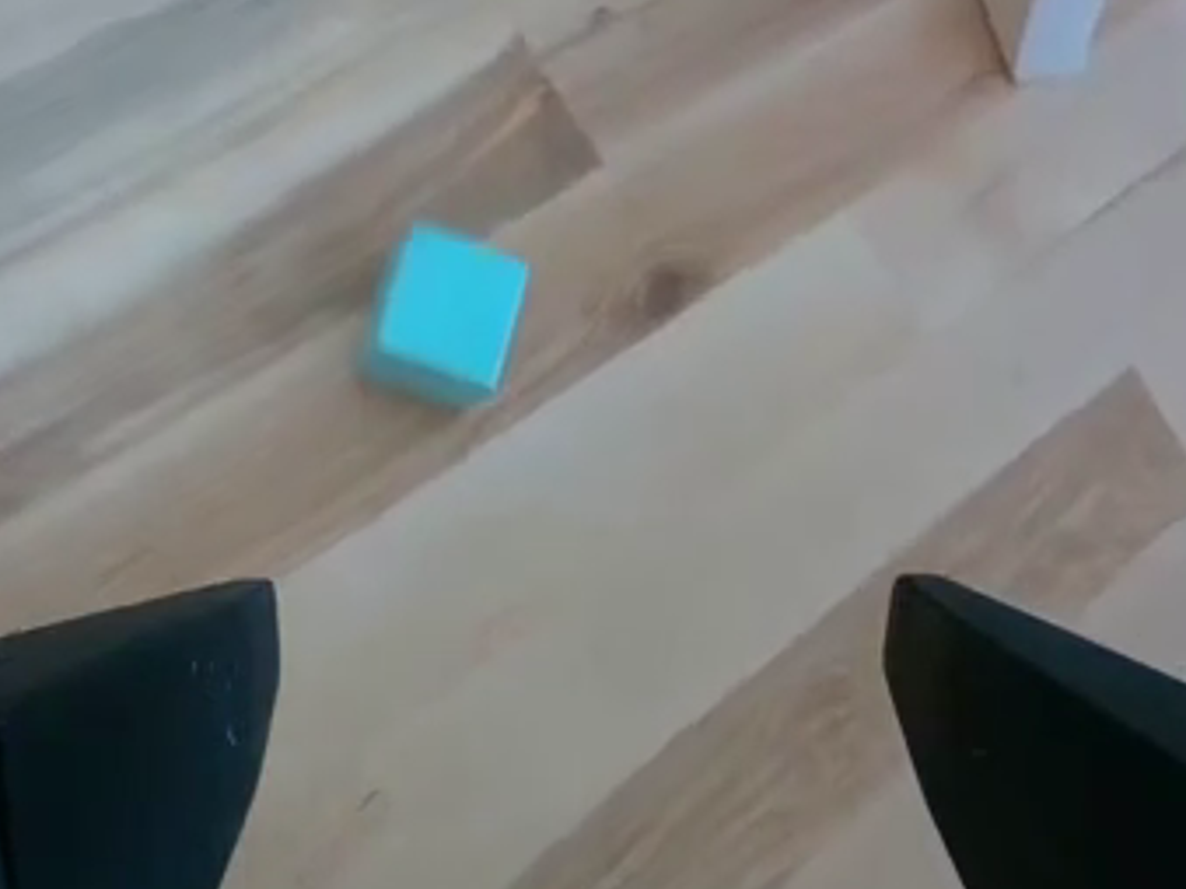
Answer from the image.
object width the teal cube at [456, 285] - 3.0 cm
